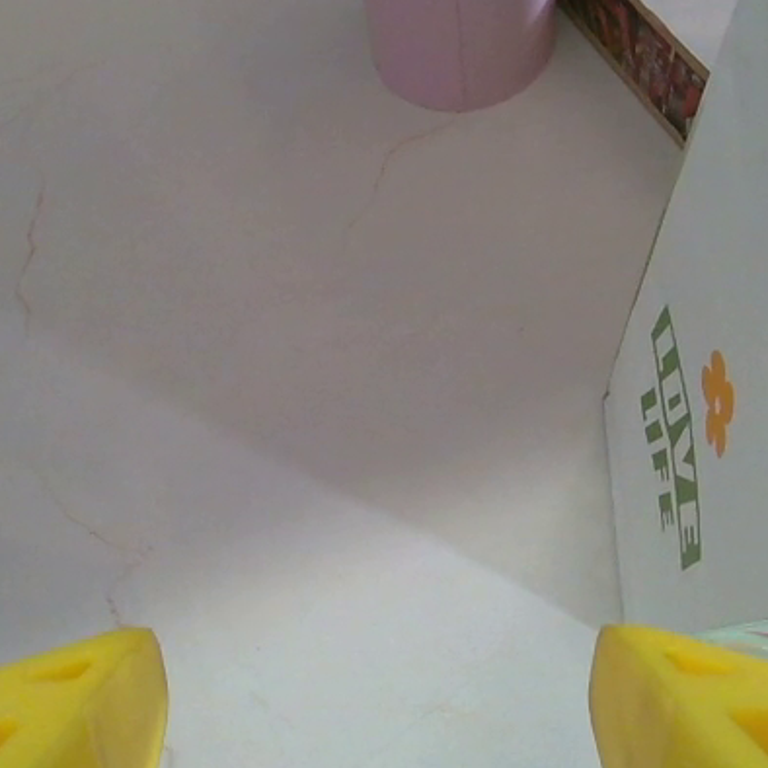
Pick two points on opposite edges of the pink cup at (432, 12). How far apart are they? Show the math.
Physical size ~ 9.5 cm
Edge pixels: (367, 12), (552, 12)
Size in pixels = 552 - 367 = 185 px
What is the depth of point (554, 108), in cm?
41.5
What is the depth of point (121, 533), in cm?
36.6
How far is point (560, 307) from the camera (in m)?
0.37
